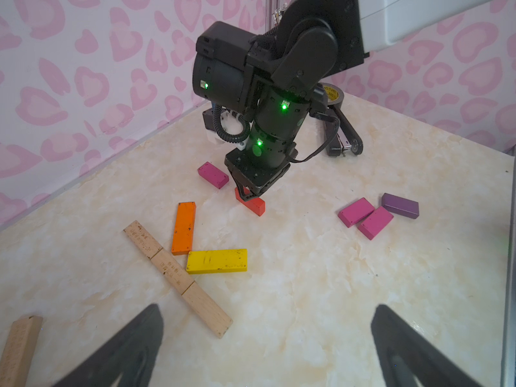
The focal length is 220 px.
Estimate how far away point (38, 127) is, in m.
0.381
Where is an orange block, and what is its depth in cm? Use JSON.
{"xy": [184, 228], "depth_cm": 36.2}
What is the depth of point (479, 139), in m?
0.557
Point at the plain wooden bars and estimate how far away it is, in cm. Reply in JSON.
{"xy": [165, 264], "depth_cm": 32.7}
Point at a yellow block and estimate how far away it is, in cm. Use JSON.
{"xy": [217, 260], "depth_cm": 33.0}
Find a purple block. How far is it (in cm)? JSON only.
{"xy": [400, 205], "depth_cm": 39.2}
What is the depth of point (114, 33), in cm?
40.6
